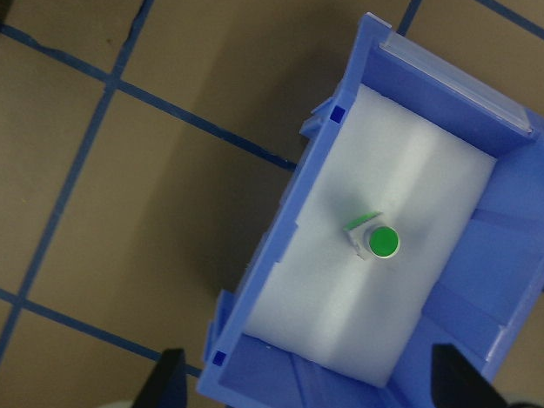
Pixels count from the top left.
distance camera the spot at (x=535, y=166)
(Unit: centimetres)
35.3 cm
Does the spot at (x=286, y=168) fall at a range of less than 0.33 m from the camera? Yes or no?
No
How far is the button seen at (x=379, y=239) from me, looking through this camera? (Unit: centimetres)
35.7 cm
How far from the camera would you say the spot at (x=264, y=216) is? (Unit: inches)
16.4 in
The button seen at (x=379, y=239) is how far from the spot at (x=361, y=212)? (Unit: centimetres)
5.0 cm
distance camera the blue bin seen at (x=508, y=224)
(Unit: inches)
14.1 in
